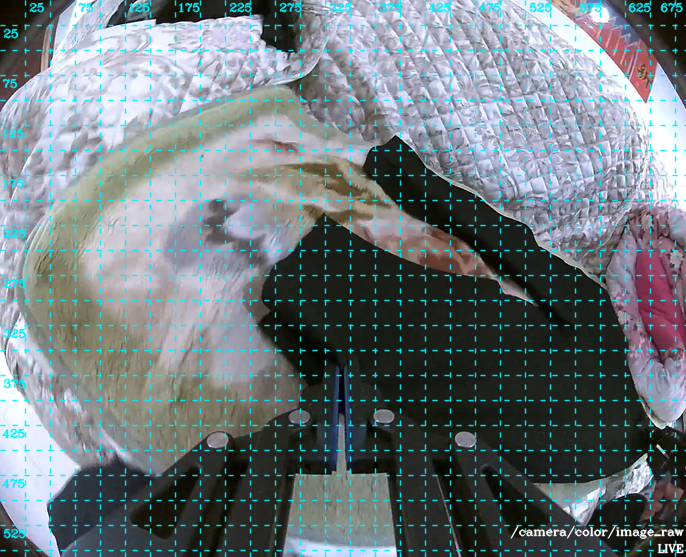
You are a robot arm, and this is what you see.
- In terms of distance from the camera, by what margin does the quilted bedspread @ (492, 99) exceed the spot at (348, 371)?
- Seen from the camera, the quilted bedspread @ (492, 99) lies further off than the spot at (348, 371) by about 22.4 centimetres.
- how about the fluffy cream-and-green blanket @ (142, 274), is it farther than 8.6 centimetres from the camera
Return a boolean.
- true
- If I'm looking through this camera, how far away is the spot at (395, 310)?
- Relative to the camera, the spot at (395, 310) sits at a depth of 16.7 centimetres.
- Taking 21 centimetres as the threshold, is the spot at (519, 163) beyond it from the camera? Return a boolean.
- true
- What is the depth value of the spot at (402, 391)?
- The camera sees the spot at (402, 391) at a depth of 13.3 centimetres.
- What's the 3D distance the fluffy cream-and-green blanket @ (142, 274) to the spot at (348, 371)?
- The estimated distance from the spot at (348, 371) to the fluffy cream-and-green blanket @ (142, 274) is 14.6 centimetres.
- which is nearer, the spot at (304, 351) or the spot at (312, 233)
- Of the spot at (304, 351) and the spot at (312, 233), nearest the camera position is the spot at (304, 351).
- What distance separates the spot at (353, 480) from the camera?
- Measured from the camera, the spot at (353, 480) is 11.9 centimetres away.
